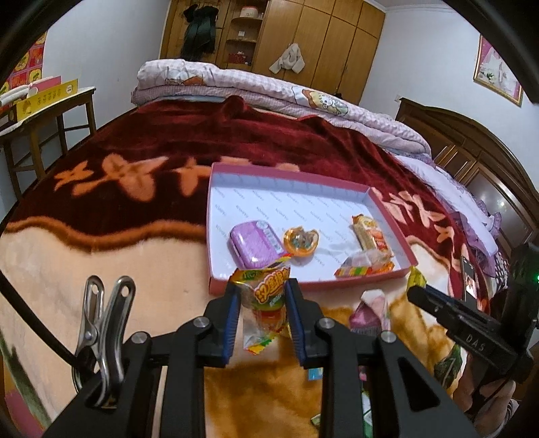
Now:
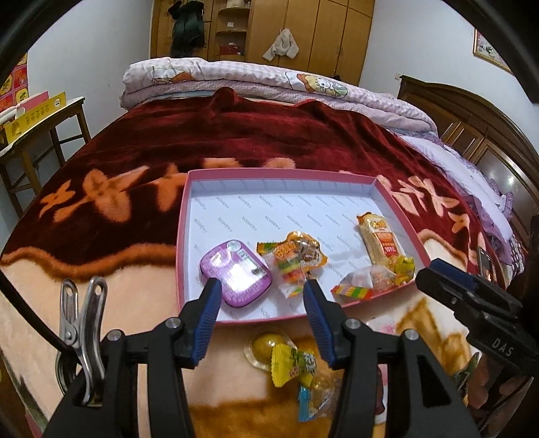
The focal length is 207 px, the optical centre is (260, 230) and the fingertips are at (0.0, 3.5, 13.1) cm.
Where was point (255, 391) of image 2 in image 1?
[269, 353]
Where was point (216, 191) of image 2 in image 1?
[234, 184]
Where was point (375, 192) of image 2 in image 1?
[368, 200]
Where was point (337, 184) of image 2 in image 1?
[336, 189]
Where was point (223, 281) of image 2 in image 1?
[247, 252]
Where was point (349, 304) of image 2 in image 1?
[351, 278]
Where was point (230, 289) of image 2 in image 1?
[253, 258]
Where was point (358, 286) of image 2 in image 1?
[358, 266]
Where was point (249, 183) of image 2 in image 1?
[262, 180]
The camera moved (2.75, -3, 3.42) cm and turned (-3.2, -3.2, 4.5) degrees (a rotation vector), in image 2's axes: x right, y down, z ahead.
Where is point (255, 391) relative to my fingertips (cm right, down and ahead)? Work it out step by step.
Same point in image 1: (269, 353)
Lens distortion: too large to triangulate
Estimated depth ≈ 12.3 cm
Right of the camera ≈ -0.4 cm
Down from the camera ≈ 12.3 cm
From the fingertips = (right, down, depth) − fingertips = (-0.4, 12.3, 12.3) − (0.0, 3.5, 13.1) = (-0.4, 8.8, -0.8) cm
Between the fingers? no
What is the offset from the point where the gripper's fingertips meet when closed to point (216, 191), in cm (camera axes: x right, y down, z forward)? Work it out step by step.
Same point in image 1: (234, 184)
Lens distortion: small
Without the rotation = (234, 184) rotated by (3.2, 3.2, -4.5) degrees = (241, 174)
Parallax in x = 241 − 216 = 25 px
Pixels from centre = 241 − 260 = -19 px
Depth = (focal length × move right − pixels from centre × move ahead) / parallax = (207 × 2.75 − (-19) × 3.42) / 25 = (569.25 − (-64.98)) / 25 = 634.23 / 25 = 25.4 cm
Right of the camera ≈ -5.6 cm
Down from the camera ≈ -4.9 cm
From the fingertips = (right, down, depth) − fingertips = (-5.6, -4.9, 25.4) − (0.0, 3.5, 13.1) = (-5.6, -8.4, 12.3) cm
Between the fingers? no
